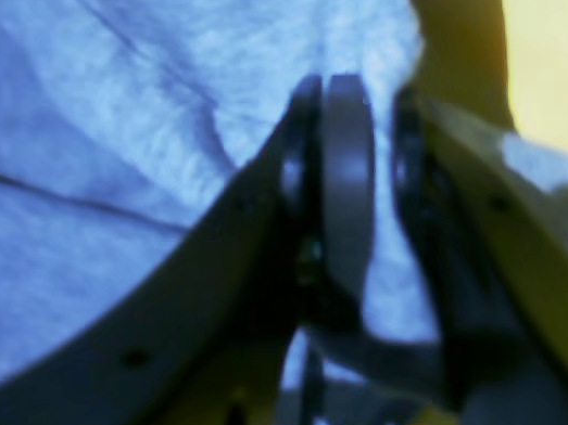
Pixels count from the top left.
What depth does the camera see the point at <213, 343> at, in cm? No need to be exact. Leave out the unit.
7
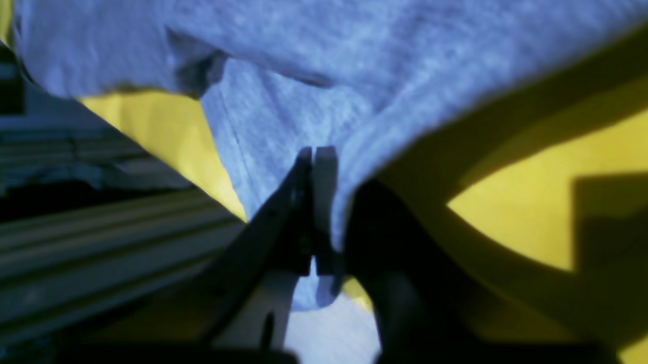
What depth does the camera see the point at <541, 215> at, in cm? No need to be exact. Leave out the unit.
9
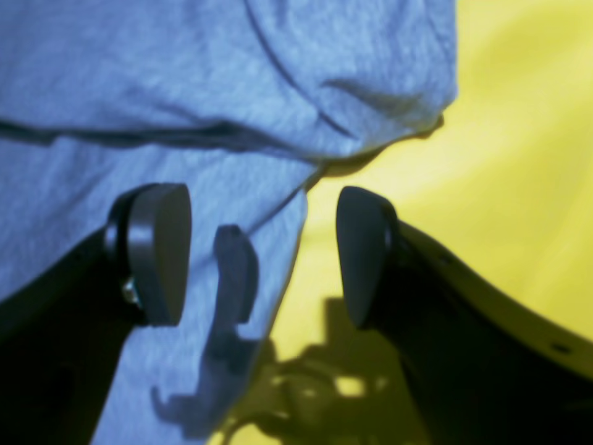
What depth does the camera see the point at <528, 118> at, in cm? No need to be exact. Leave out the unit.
21
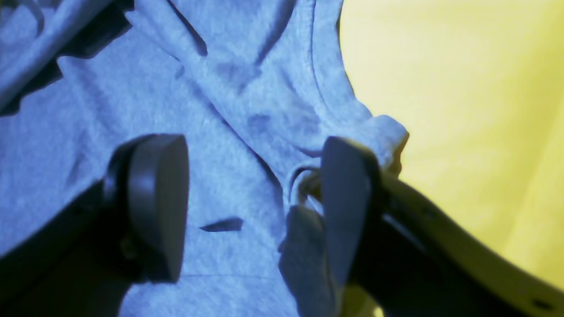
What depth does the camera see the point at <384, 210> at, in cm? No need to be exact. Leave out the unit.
8
